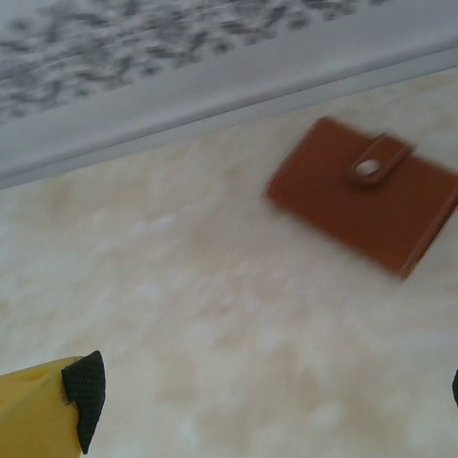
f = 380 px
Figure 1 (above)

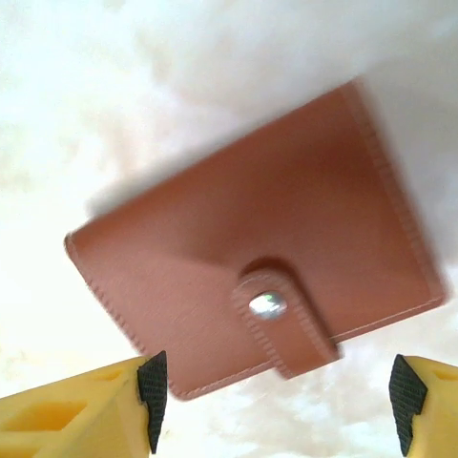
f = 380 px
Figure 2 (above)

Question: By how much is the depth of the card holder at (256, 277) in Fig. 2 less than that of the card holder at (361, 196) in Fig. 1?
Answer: 4.5 inches

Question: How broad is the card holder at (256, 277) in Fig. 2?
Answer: 4.0 inches

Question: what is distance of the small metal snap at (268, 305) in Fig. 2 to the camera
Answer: 4.6 inches

